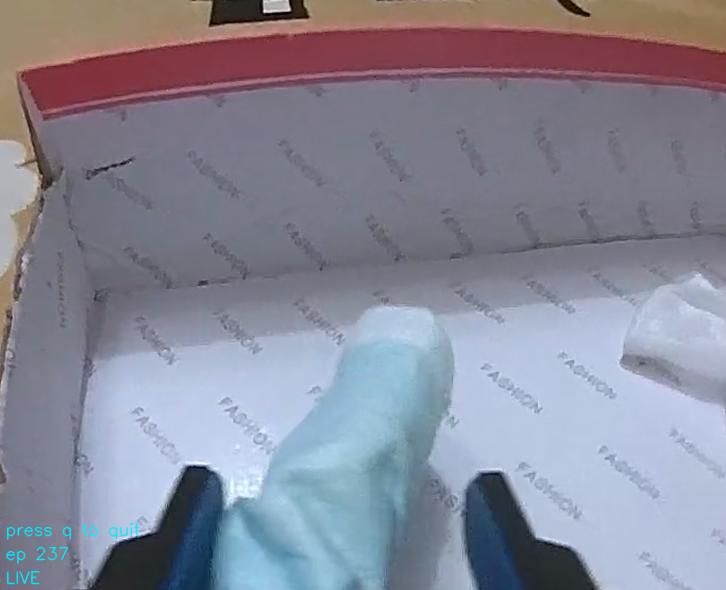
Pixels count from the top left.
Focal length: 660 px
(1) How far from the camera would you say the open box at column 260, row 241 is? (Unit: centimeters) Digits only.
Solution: 21.2
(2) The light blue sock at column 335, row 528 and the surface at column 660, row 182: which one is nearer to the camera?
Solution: light blue sock at column 335, row 528
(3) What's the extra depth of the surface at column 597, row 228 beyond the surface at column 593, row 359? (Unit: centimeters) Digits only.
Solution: 3.4
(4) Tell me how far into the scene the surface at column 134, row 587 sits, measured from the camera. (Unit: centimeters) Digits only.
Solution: 8.1
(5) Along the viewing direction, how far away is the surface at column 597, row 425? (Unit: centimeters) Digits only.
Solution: 18.7
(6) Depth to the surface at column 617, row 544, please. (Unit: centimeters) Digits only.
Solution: 16.2
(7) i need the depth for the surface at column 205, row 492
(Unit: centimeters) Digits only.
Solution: 10.8
